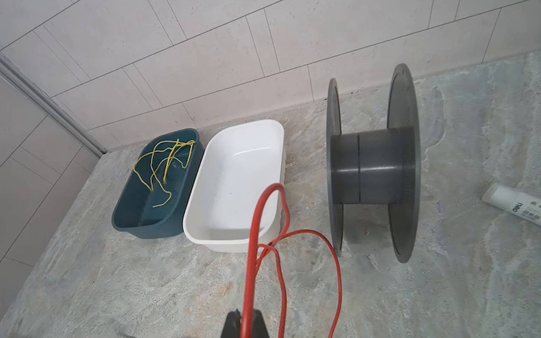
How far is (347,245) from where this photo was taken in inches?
13.58

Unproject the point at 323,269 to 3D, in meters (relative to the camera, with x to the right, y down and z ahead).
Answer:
(0.072, 0.135, 0.332)

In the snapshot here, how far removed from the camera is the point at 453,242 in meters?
0.314

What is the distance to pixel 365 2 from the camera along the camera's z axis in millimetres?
454

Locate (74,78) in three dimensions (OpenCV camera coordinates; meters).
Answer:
(-0.522, -0.226, 0.594)

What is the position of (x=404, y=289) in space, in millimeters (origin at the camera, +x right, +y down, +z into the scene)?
(161, 139, 295)

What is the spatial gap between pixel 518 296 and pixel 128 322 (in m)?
0.525

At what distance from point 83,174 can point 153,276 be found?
1.804 ft

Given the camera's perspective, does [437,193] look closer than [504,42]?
Yes

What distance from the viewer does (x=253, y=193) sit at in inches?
17.68

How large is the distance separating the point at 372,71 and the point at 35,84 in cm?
87.6

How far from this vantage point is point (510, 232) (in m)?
0.306

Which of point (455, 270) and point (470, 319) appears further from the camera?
point (455, 270)

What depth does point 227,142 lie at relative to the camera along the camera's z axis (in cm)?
50.9

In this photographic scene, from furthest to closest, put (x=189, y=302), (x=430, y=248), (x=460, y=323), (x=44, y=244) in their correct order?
(x=44, y=244) → (x=189, y=302) → (x=430, y=248) → (x=460, y=323)

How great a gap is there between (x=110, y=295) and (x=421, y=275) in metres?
0.511

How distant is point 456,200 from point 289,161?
25.6cm

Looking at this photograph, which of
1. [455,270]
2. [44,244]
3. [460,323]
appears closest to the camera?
[460,323]

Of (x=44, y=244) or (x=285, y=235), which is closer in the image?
(x=285, y=235)

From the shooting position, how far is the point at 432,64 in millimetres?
521

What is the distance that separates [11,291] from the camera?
0.507m

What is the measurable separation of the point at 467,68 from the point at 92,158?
1.021 meters

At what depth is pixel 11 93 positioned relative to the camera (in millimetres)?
581
